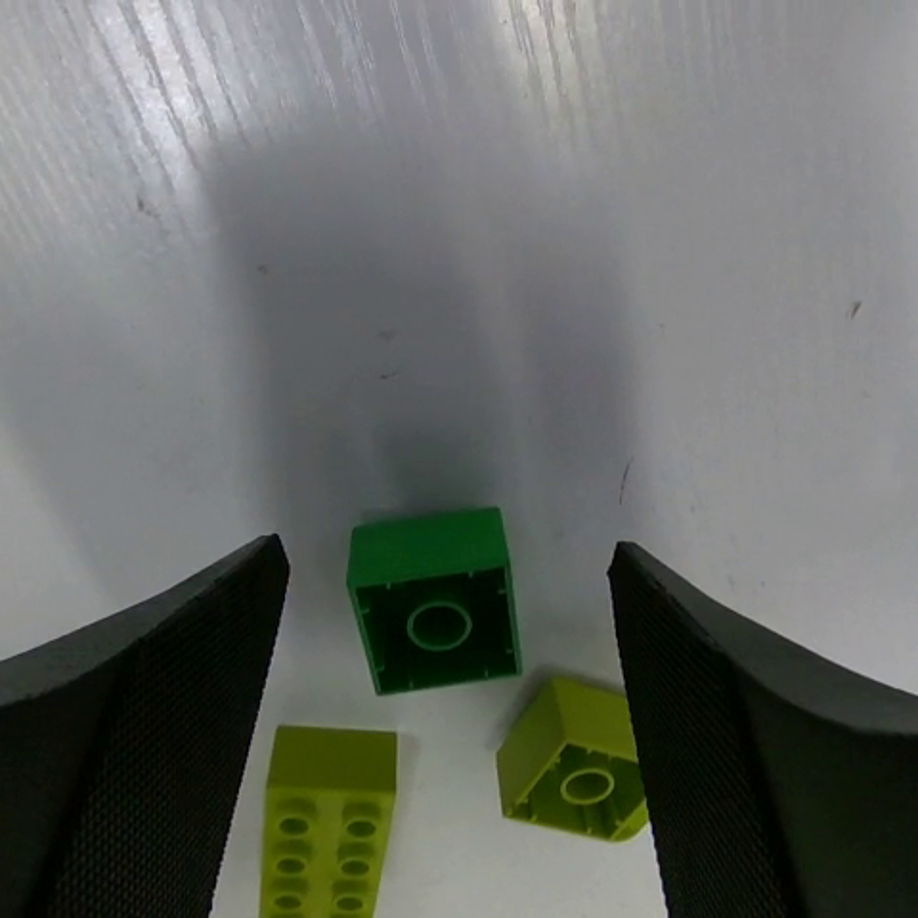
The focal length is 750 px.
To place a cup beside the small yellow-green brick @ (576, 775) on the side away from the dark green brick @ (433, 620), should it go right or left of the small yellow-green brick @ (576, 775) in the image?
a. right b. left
a.
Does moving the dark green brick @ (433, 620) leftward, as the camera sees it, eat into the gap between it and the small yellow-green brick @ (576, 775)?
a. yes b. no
b.
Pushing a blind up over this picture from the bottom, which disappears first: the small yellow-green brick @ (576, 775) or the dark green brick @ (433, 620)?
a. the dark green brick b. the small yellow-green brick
b.
